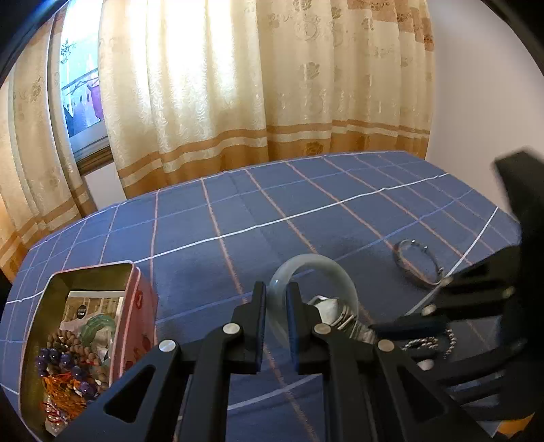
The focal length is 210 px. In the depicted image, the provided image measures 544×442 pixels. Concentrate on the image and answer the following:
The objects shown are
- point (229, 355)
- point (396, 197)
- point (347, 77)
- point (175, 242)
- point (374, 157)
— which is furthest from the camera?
point (347, 77)

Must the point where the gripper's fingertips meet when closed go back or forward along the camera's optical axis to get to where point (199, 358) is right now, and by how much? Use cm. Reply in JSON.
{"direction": "back", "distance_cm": 7.1}

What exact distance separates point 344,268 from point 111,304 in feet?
0.839

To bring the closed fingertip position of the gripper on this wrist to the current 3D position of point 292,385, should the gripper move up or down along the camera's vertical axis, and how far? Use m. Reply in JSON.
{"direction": "down", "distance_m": 0.071}

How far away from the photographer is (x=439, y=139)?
111.0 cm

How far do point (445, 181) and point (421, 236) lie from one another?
1.028 ft

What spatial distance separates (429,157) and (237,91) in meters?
1.541

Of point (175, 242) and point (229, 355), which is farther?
point (175, 242)

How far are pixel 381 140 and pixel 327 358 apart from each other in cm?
123.2

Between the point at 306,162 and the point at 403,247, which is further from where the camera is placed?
the point at 306,162

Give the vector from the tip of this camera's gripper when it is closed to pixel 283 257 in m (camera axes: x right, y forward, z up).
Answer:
(0.010, 0.091, 0.010)

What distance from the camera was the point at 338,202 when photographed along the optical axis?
304mm

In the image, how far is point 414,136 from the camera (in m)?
1.031

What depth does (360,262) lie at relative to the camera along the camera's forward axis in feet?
0.685

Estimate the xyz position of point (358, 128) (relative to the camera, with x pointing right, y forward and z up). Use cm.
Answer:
(44.3, 93.3, 55.8)

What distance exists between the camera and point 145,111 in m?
0.504

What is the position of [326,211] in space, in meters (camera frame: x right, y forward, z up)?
(0.073, 0.286, 0.033)

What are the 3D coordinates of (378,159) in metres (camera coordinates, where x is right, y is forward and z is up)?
(0.271, 0.469, 0.195)

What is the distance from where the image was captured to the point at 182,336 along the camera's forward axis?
151mm

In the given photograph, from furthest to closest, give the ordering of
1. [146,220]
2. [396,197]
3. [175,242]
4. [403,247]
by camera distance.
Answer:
[396,197] > [146,220] > [175,242] > [403,247]

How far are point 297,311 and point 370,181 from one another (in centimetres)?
34.9

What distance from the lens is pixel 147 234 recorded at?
0.857ft

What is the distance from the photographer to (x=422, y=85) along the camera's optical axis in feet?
2.760

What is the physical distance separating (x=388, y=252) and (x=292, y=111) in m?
0.690

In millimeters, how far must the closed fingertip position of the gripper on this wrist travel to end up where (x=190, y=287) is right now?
105

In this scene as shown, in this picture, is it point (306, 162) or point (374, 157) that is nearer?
point (306, 162)

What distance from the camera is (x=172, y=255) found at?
0.749ft
